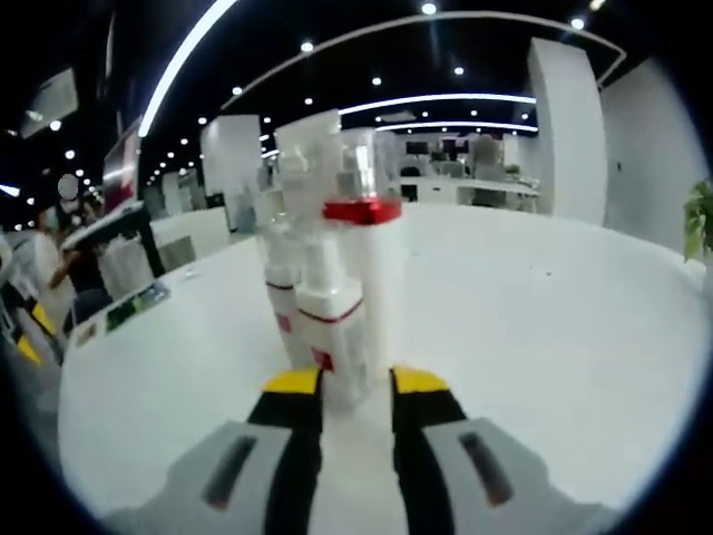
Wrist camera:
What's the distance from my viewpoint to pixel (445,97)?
I'd estimate 3.637 meters.
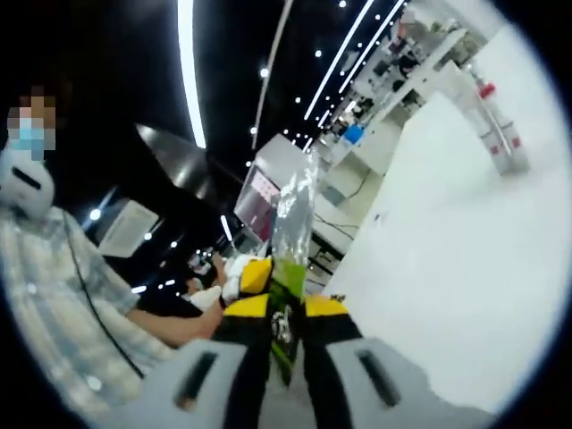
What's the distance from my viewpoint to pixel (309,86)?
I'd estimate 4.349 meters.
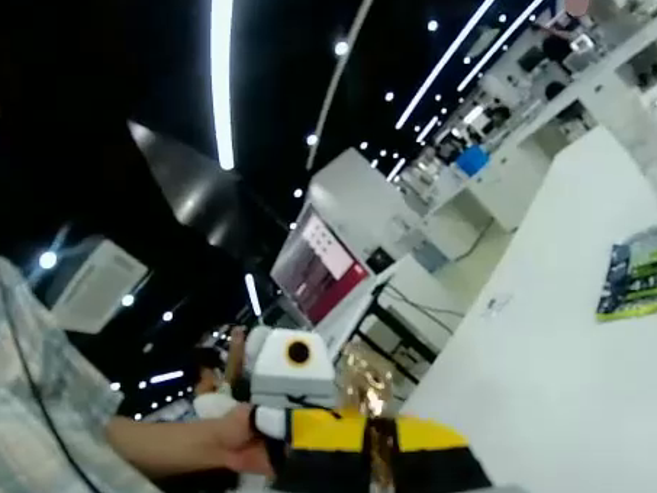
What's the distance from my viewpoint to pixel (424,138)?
I'd estimate 5.469 meters.
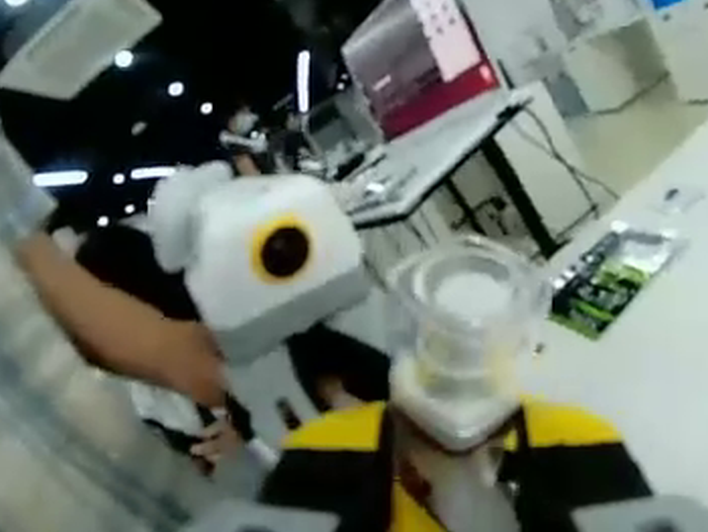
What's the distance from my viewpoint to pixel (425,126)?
I'd estimate 0.666 meters.
